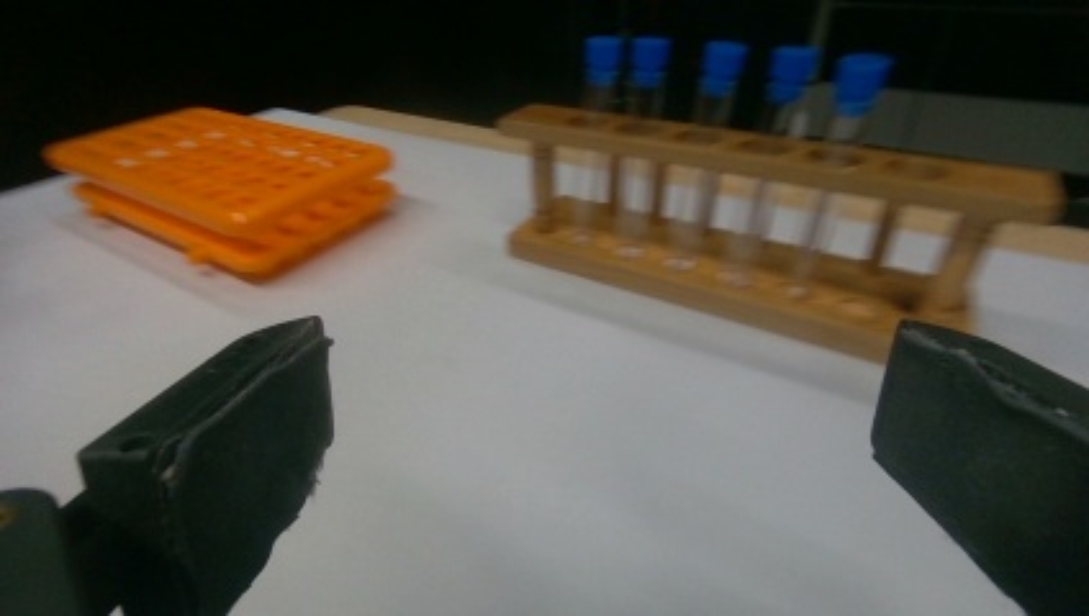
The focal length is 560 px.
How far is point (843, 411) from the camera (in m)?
0.23
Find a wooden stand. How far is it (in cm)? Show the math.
Pixel: (859, 296)
Edge pixels: (758, 324), (783, 138)
Size in the image = √((783 - 758)² + (324 - 138)²) = 188 px
Actual size ≈ 8.8 cm
Distance from the camera = focal length × actual size / size in the image = 560 × 8.8 / 188 = 26.2 cm
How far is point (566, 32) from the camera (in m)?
1.51
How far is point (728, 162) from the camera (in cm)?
24.7
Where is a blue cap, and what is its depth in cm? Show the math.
Pixel: (864, 70)
Edge pixels: (864, 55), (864, 114)
Size in the image = 114 - 55 = 59 px
Actual size ≈ 2.2 cm
Distance from the camera = focal length × actual size / size in the image = 560 × 2.2 / 59 = 20.9 cm
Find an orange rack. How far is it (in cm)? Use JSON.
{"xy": [247, 188], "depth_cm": 33.3}
